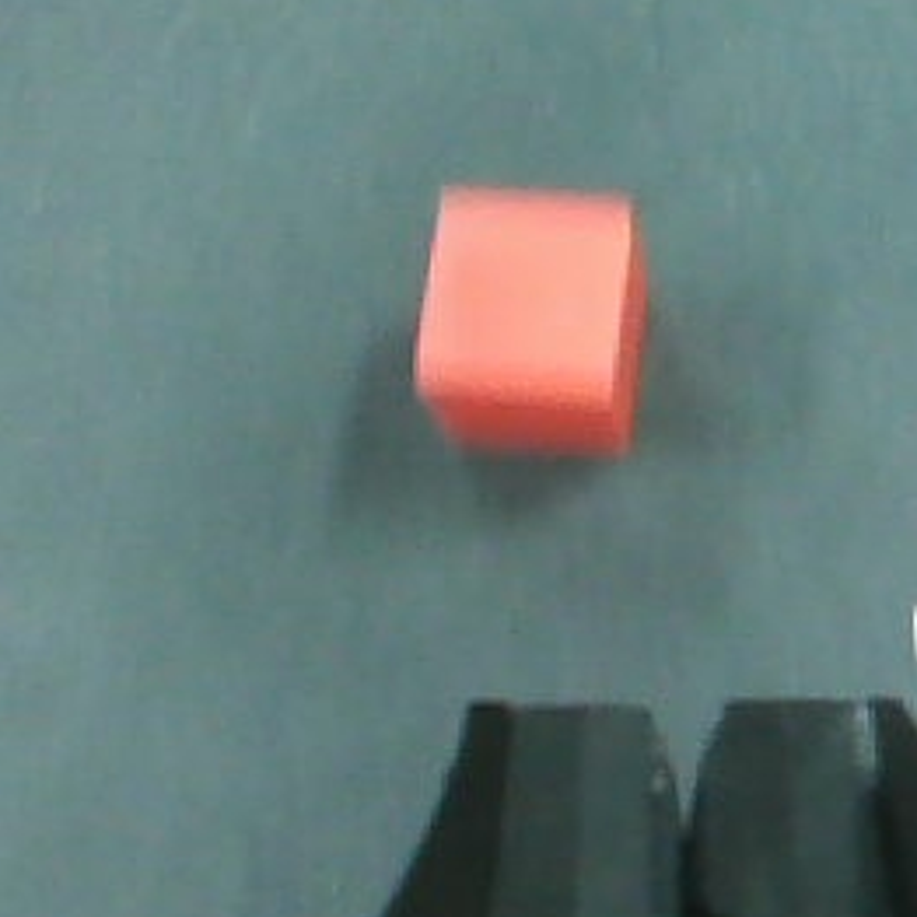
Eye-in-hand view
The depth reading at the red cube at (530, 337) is 30cm.
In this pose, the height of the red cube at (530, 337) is 3cm.
